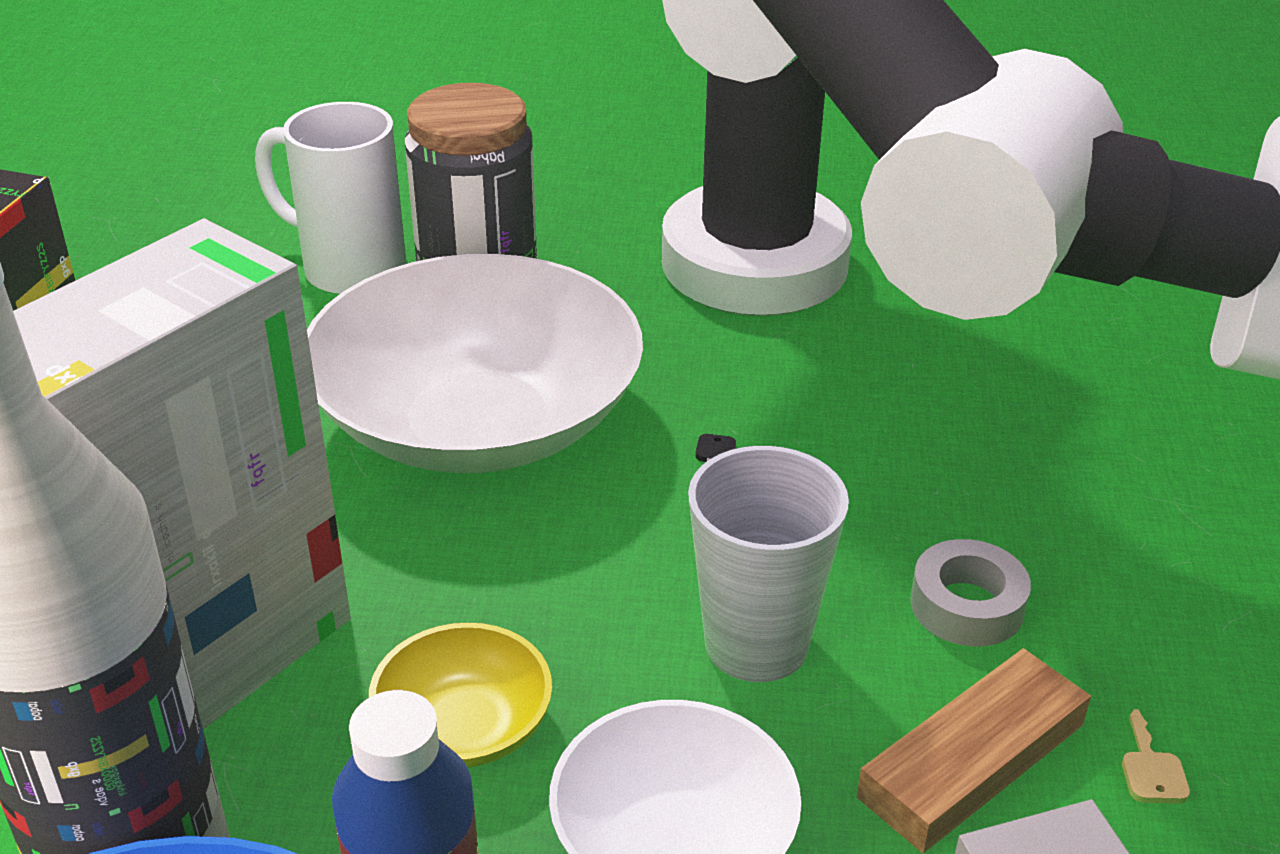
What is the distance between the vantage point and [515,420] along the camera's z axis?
85.6 centimetres

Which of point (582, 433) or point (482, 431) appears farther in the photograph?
point (482, 431)

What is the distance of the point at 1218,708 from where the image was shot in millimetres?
696

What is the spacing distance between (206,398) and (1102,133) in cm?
41.8

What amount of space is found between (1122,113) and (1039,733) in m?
0.672

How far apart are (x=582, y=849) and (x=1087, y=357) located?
1.552 feet

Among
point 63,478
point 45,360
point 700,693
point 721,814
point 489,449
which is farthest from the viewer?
point 489,449

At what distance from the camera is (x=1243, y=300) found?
736mm

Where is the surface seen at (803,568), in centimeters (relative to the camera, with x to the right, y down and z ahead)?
(7.1, 6.1, 65.4)

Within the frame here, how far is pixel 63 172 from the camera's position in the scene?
3.568 feet

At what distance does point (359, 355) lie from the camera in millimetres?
871

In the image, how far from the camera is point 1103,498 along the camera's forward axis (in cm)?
81.3

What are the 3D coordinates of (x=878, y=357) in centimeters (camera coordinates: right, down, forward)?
(14.4, -4.2, 91.4)

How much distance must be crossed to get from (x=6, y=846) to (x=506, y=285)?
421mm

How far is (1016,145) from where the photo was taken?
65.4 cm

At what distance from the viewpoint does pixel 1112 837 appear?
57.0cm

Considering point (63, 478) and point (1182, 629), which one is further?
point (1182, 629)
